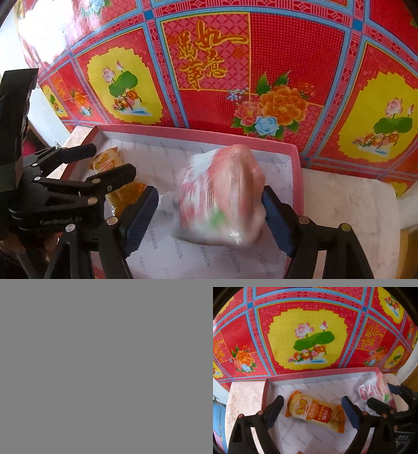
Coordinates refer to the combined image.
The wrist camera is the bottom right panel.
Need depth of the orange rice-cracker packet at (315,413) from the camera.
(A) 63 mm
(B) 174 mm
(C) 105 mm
C
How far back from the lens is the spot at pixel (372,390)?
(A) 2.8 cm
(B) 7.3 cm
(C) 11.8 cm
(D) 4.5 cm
C
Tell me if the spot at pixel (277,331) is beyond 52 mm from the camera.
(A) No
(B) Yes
B
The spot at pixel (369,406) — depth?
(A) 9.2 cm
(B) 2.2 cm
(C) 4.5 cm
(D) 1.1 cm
A
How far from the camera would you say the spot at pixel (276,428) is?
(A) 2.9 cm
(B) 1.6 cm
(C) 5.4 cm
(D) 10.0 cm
D
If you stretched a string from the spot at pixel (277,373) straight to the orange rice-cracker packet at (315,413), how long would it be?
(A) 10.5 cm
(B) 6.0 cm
A
